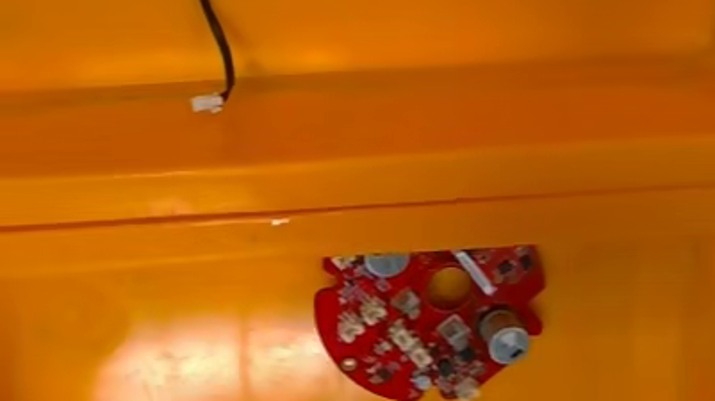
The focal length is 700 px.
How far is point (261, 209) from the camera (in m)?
0.20
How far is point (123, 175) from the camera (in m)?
0.20
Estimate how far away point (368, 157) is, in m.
0.20
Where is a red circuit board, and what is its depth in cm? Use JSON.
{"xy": [400, 335], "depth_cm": 27.3}
